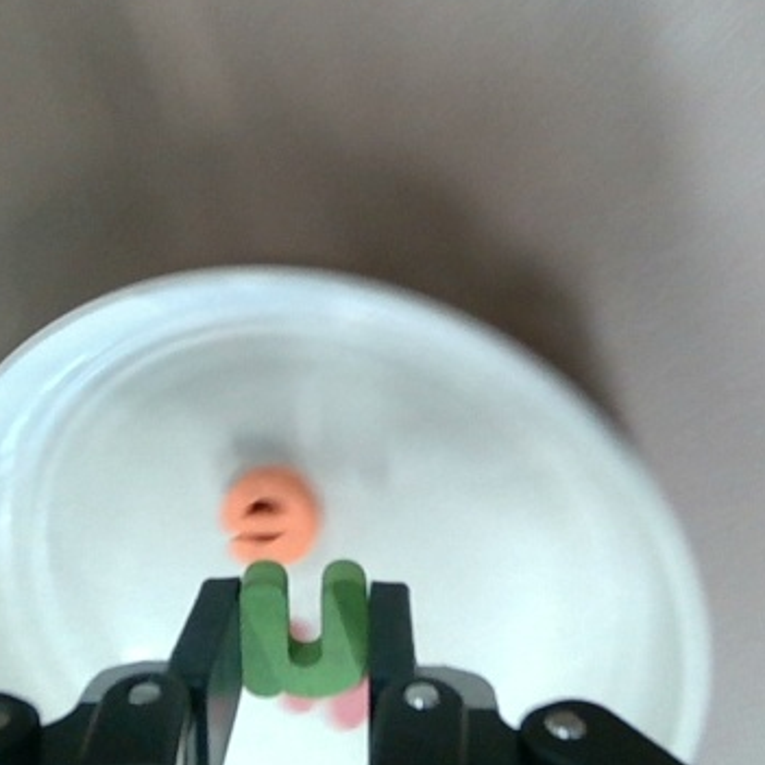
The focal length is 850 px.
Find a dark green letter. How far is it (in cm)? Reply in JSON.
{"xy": [306, 674], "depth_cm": 15.5}
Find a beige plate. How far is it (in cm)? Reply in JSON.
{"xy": [77, 515], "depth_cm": 23.1}
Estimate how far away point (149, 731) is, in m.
0.109
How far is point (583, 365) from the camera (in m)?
0.201
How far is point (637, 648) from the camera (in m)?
0.208
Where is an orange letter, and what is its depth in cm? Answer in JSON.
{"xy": [269, 511], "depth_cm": 21.7}
